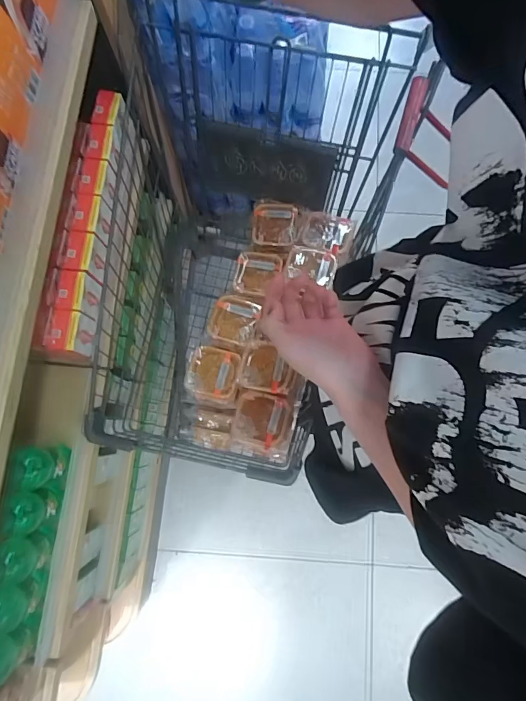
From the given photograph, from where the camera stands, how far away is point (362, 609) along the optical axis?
50.74 inches

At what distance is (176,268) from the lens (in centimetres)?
100.2

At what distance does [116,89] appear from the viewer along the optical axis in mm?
720

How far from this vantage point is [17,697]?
1.993 feet

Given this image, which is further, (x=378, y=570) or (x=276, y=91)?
(x=378, y=570)

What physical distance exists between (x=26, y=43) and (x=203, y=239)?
60.2cm

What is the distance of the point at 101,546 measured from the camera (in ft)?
2.968

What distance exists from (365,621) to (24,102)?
151.5 centimetres

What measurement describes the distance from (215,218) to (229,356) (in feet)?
2.357

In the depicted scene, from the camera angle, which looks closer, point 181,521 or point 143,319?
point 143,319

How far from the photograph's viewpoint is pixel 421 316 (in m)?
0.290

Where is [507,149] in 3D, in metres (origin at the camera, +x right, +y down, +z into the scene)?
(0.161, -0.132, 0.270)

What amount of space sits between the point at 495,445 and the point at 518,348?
0.162 feet

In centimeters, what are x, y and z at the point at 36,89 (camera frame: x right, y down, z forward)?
(-26.8, -30.8, 48.4)

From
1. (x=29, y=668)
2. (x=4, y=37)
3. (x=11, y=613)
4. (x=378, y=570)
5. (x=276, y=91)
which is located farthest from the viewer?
(x=378, y=570)

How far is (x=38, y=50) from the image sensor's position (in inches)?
18.96

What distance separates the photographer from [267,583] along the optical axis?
131.8 cm

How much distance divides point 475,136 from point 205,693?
1605 millimetres

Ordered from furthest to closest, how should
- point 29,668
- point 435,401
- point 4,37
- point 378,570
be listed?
1. point 378,570
2. point 29,668
3. point 4,37
4. point 435,401

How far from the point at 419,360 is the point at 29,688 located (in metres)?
0.776

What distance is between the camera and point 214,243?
104.7 centimetres

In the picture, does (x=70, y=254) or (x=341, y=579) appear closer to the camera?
(x=70, y=254)

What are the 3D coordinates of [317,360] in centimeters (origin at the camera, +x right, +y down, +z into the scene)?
(4.6, 0.8, 34.5)
